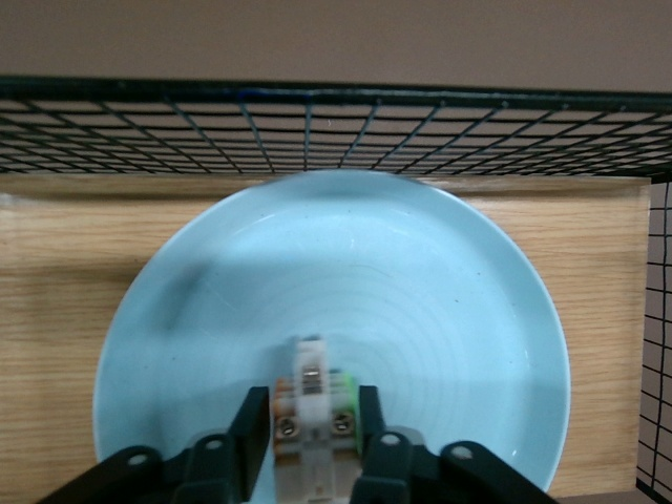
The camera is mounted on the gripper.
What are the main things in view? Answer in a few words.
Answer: Plate, small plastic part, gripper, wire mesh, wooden surface
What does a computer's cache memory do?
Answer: It keeps frequently used data close at hand so the processor can get it faster.
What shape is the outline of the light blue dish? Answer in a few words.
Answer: Round, like a circle
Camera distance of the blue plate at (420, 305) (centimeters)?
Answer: 17.4
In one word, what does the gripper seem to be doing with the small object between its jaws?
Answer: Grasping
